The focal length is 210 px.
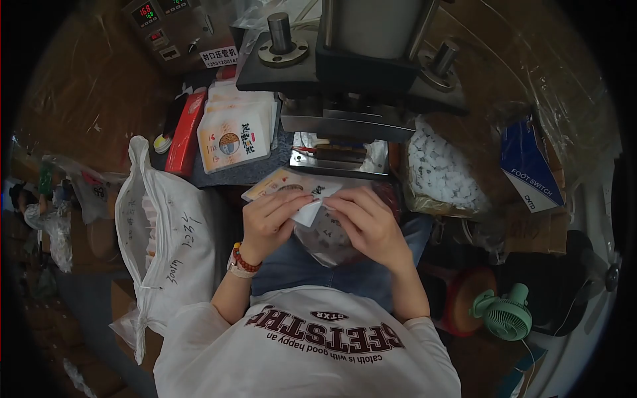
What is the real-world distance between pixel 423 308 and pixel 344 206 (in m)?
0.27

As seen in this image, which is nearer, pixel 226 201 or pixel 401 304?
pixel 401 304

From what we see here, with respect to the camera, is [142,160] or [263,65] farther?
[142,160]

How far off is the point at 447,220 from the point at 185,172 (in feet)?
4.14

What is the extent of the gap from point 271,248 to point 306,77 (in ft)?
0.76

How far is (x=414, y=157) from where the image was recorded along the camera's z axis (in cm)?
40.0

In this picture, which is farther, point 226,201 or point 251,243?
point 226,201

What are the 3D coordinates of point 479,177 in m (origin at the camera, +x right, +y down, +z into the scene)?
(0.328, -0.057, 0.312)

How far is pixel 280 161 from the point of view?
0.44 metres

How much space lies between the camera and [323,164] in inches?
17.55

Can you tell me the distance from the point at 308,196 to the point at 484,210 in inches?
15.22

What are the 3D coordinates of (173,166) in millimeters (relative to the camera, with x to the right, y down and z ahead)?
(-329, -91, 381)

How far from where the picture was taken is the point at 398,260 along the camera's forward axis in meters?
0.25

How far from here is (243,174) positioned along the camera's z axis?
0.43 meters

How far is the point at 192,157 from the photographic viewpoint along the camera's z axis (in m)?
0.41

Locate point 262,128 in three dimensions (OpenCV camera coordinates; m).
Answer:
(-0.120, -0.170, 0.419)

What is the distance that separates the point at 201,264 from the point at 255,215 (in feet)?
0.85

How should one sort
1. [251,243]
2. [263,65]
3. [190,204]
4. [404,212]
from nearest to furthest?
[263,65] → [251,243] → [190,204] → [404,212]

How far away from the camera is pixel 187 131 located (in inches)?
15.68

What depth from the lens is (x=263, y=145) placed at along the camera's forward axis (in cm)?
42.6

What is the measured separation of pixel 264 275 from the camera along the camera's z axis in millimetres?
501

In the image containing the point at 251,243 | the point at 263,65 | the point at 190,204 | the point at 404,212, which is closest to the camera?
the point at 263,65

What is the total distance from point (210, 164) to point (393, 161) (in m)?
0.42
